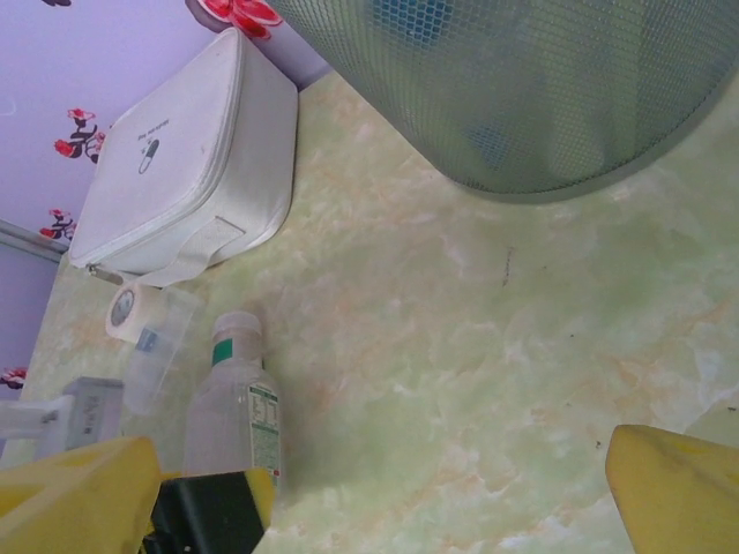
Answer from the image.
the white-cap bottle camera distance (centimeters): 29.9
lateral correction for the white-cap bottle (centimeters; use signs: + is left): +9.5
